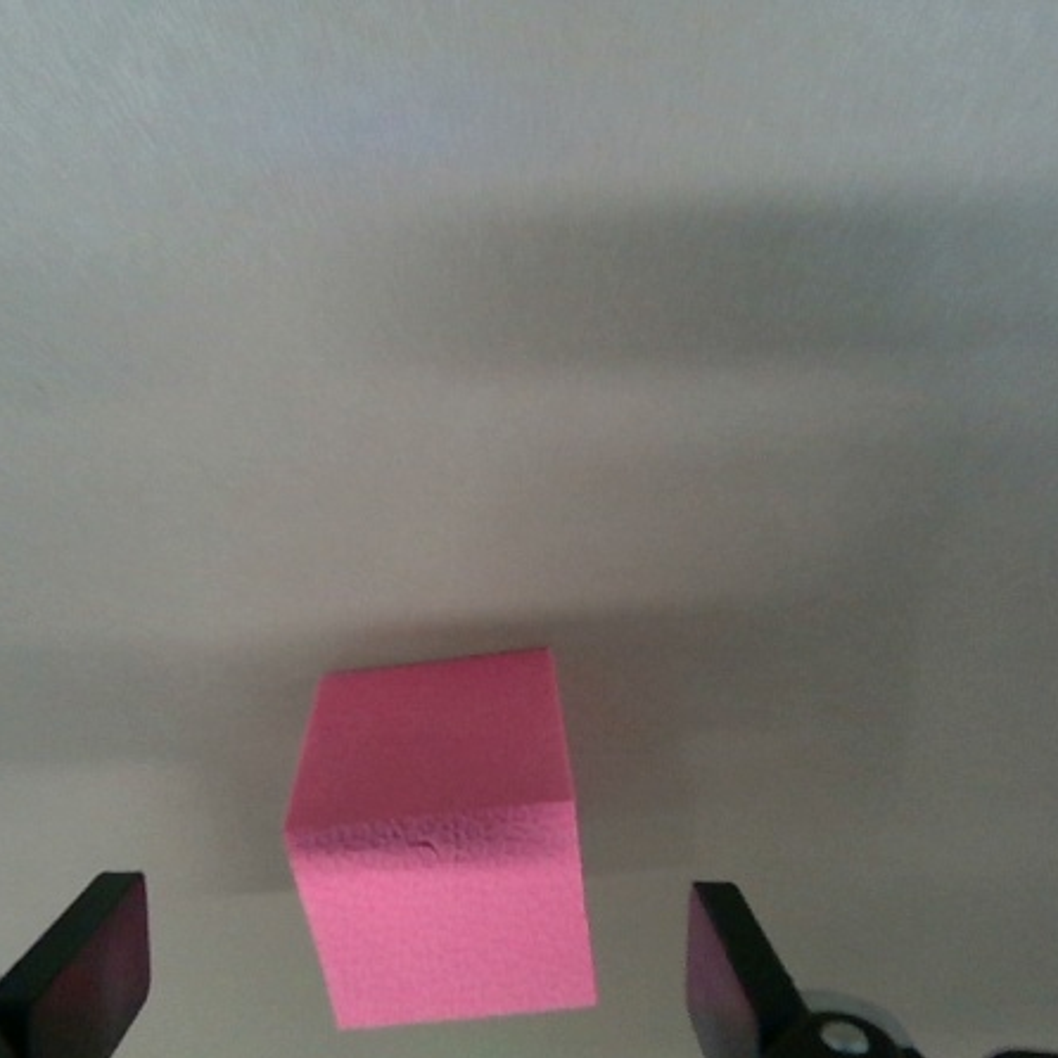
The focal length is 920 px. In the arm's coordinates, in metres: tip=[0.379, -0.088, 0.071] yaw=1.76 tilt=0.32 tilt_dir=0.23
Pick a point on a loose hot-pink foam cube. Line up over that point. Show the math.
Loose hot-pink foam cube: pixel (440, 833)
Where the gripper would land: (423, 848)
Offset right in the picture: about 0.004 m
Offset up in the picture: about 0.003 m
Picture right, in the arm's axes = (cos(yaw), sin(yaw)) = (cos(1.76), sin(1.76)) = (-0.188, 0.982)
Picture up, in the arm's axes = (-sin(yaw), cos(yaw)) = (-0.982, -0.188)
Move = offset right * picture right + offset up * picture up = 0.004 * (-0.188, 0.982) + 0.003 * (-0.982, -0.188) = (-0.004, 0.003) m
New position = tip + move = (0.379, -0.088) + (-0.004, 0.003) = (0.375, -0.085) m
Distance to move = sqrt((-0.004)^2 + 0.003^2) = 0.005 m
Lined up before moving (within 0.02 m)? 0.005 < 0.02, so yes
